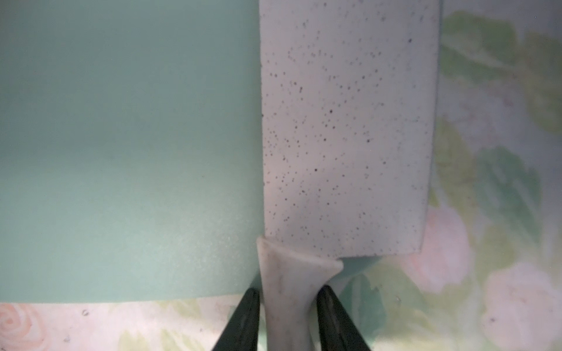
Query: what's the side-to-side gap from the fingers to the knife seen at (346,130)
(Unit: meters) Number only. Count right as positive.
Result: 0.023
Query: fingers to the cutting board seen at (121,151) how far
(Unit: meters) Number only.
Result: 0.101
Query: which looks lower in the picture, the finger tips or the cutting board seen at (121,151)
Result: the finger tips
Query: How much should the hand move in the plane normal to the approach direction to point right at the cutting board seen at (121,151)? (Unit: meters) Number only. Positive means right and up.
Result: -0.080, 0.057
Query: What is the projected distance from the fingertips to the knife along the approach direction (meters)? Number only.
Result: 0.022
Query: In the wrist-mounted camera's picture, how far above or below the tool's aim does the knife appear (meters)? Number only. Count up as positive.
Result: 0.067
